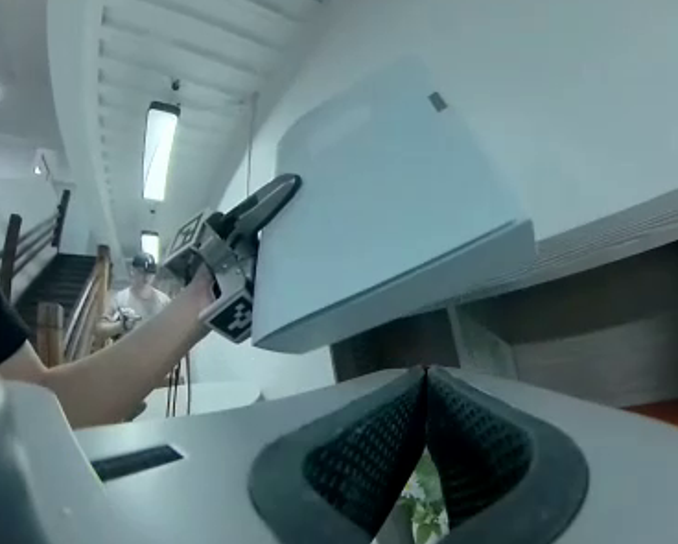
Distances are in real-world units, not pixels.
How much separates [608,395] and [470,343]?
8.55 inches

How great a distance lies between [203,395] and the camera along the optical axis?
1888mm

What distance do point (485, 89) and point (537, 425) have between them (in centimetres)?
55.6

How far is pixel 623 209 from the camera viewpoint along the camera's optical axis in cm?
22.9

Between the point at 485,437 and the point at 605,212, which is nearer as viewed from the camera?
the point at 485,437

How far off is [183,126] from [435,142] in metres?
2.48

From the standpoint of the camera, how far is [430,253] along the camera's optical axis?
0.17 m

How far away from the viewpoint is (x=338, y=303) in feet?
0.70

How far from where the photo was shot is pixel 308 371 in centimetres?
97.6

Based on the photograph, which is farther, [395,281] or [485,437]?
[395,281]

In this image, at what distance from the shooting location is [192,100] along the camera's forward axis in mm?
1798

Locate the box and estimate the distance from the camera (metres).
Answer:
(395, 200), 0.212 metres

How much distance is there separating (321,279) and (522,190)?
1.140 ft

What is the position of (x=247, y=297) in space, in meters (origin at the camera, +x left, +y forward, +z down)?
(0.089, 0.285, 0.026)

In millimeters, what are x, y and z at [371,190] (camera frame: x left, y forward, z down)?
(-26, 234, -70)

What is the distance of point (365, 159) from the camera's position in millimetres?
257

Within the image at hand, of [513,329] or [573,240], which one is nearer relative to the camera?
[573,240]

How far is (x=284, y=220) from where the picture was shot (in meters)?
0.30
